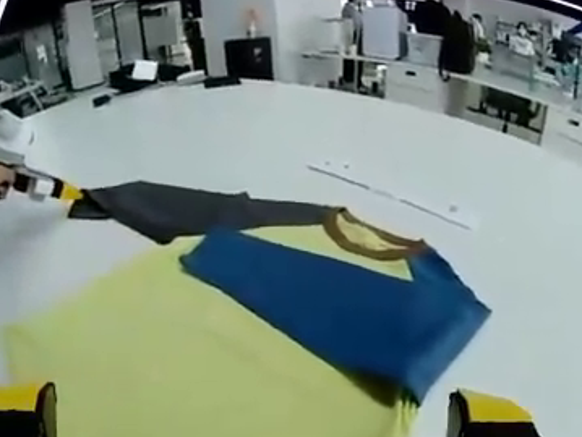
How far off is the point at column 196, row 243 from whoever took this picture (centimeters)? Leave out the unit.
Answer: 40
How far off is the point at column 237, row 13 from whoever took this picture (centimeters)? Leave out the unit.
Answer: 281
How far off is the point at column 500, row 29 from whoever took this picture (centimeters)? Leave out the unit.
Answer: 413
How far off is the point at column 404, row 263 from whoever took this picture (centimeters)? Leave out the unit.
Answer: 38
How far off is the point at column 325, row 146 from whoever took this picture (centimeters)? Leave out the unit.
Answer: 68
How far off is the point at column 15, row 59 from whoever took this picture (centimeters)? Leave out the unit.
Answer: 381
